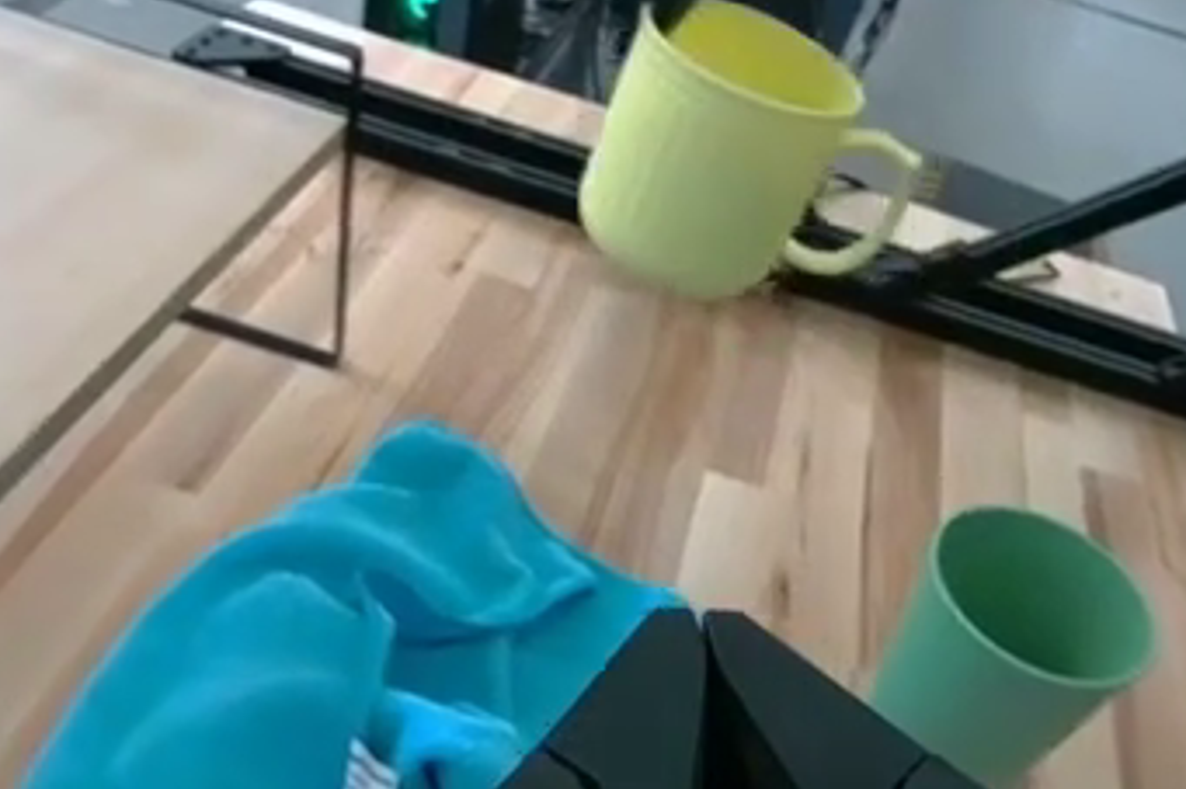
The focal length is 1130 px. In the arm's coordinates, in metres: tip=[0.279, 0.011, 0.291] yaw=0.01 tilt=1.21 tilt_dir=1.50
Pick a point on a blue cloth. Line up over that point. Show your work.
Blue cloth: at (231, 682)
Where the gripper would land: below the image
Offset right in the image ~ -0.096 m
Offset up in the image ~ 0.190 m
Image right, in the arm's axes = (cos(yaw), sin(yaw)) = (cos(0.01), sin(0.01)) = (1.000, 0.010)
Image up, in the arm's axes = (-sin(yaw), cos(yaw)) = (-0.010, 1.000)
Move = offset right * image right + offset up * image up = -0.096 * (1.000, 0.010) + 0.190 * (-0.010, 1.000) = (-0.098, 0.189) m
Goal = tip + move = (0.279, 0.011) + (-0.098, 0.189) = (0.181, 0.200) m
Length of the move = sqrt((-0.098)**2 + 0.189**2) = 0.213 m
Already lined up (within 0.02 m)? 0.213 >= 0.02, so no
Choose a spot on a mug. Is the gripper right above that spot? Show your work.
Mug: at (1003, 676)
Where the gripper would land: below the image
Offset right in the image ~ 0.173 m
Offset up in the image ~ 0.182 m
Image right, in the arm's axes = (cos(yaw), sin(yaw)) = (cos(0.01), sin(0.01)) = (1.000, 0.010)
Image up, in the arm's axes = (-sin(yaw), cos(yaw)) = (-0.010, 1.000)
Move = offset right * image right + offset up * image up = 0.173 * (1.000, 0.010) + 0.182 * (-0.010, 1.000) = (0.171, 0.184) m
Goal = tip + move = (0.279, 0.011) + (0.171, 0.184) = (0.450, 0.195) m
Length of the move = sqrt(0.171**2 + 0.184**2) = 0.251 m
Lined up (within 0.02 m)? 0.251 >= 0.02, so no
